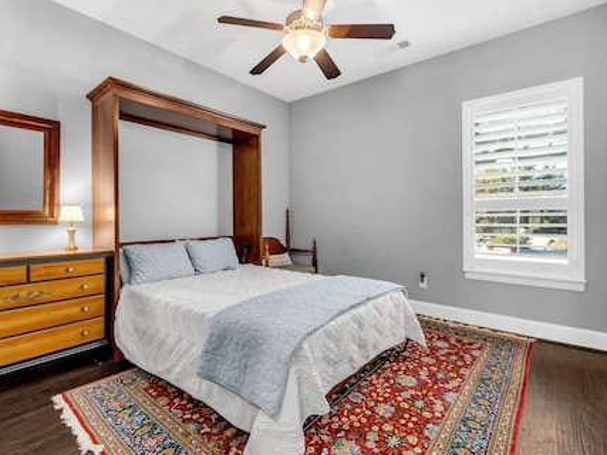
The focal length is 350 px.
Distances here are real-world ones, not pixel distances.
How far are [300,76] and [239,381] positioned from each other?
3.64 m

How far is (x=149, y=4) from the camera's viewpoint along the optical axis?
9.14ft

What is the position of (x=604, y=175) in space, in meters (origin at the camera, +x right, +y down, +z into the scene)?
(2.52, -0.44, 3.07)

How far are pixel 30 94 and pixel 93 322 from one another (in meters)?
1.88

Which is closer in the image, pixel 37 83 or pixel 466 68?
pixel 37 83

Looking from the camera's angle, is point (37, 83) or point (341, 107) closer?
point (37, 83)

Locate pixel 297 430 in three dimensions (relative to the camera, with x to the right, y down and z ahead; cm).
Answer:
(-3, 94, 164)

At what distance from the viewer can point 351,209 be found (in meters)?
4.56

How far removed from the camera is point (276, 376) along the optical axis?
169 centimetres

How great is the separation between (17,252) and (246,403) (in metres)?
2.15

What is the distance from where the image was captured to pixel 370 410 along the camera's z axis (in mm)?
2139

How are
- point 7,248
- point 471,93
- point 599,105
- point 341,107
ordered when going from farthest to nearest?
point 341,107, point 471,93, point 599,105, point 7,248

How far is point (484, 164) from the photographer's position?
3.63 metres

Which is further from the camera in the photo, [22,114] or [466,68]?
[466,68]

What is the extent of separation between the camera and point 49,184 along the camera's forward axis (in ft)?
8.88

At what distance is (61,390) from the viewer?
2.27 meters

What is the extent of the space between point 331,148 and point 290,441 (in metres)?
3.73

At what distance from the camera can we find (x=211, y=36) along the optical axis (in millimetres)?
3290

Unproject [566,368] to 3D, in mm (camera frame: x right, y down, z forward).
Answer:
(1963, 1060, 2766)

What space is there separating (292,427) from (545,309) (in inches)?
113

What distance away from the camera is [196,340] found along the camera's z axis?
212 cm

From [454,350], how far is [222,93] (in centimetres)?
371

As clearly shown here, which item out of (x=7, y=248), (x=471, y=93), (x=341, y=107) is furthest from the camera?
(x=341, y=107)
